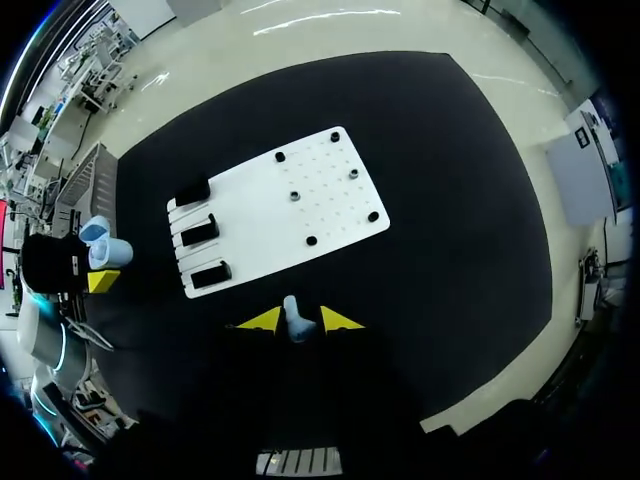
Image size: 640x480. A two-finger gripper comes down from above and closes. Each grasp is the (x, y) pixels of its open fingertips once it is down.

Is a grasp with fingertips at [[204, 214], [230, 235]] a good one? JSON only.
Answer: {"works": true}

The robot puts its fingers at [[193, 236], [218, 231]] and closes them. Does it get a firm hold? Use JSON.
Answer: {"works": false, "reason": "too_narrow"}

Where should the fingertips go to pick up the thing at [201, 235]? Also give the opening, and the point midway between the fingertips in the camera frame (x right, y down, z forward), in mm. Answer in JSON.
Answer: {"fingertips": [[202, 219], [209, 248]], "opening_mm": 42, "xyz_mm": [-139, 1, 264]}

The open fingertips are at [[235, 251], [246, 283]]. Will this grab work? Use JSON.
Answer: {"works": false, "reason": "slips"}

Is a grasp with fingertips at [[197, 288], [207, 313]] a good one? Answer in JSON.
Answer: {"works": false, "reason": "finger_hits_object"}

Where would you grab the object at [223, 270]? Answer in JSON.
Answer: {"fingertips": [[213, 260], [222, 291]]}

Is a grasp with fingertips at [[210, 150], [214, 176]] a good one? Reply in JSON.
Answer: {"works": false, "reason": "finger_hits_object"}

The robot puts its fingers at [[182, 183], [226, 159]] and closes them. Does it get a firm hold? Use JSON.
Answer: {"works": false, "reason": "misses"}

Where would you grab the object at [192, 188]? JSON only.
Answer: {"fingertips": [[190, 179], [195, 219]]}

